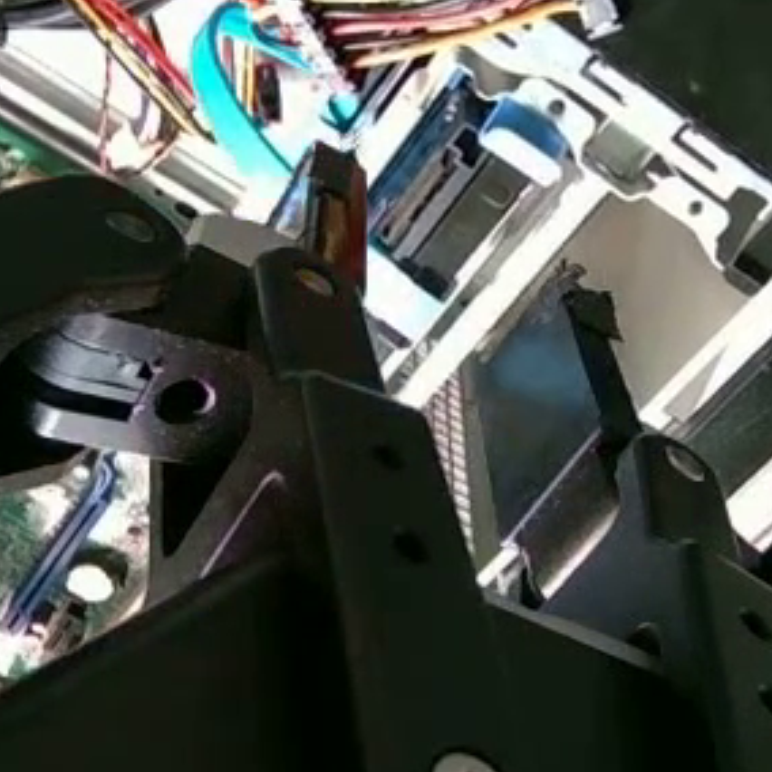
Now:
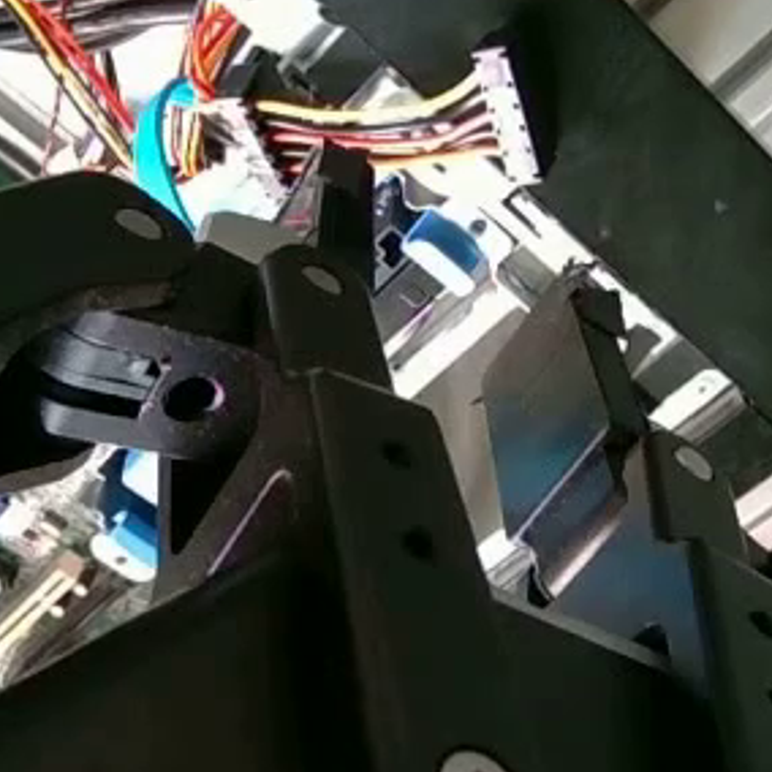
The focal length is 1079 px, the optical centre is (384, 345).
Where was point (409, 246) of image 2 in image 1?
[487, 138]
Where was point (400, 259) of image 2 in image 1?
[480, 155]
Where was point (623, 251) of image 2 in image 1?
[715, 106]
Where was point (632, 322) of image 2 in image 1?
[733, 186]
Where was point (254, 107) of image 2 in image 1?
out of view
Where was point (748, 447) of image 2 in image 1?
out of view
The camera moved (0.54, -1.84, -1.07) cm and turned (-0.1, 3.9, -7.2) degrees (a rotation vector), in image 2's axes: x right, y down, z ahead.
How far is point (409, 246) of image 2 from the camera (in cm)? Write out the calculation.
Match in image 1: (487, 138)
Lens distortion: small
Without the rotation = (487, 138) rotated by (0.1, -3.9, 7.2) degrees = (439, 147)
Shift in y = 147 - 246 = -99 px
Pixels from centre = 147 - 345 = -198 px
Depth = (focal length * move down - pixels from centre * move ahead) / shift = (1079 * (-1.84) - (-198) * (-1.07)) / (-99) = (-1985.36 - 211.86) / (-99) = -2197.22 / (-99) = 22.2 cm
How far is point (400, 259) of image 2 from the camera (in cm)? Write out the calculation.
Match in image 1: (480, 155)
Lens distortion: small
Without the rotation = (480, 155) rotated by (0.1, -3.9, 7.2) degrees = (430, 163)
Shift in y = 163 - 259 = -96 px
Pixels from centre = 163 - 345 = -182 px
Depth = (focal length * move down - pixels from centre * move ahead) / shift = (1079 * (-1.84) - (-182) * (-1.07)) / (-96) = (-1985.36 - 194.74) / (-96) = -2180.1 / (-96) = 22.7 cm
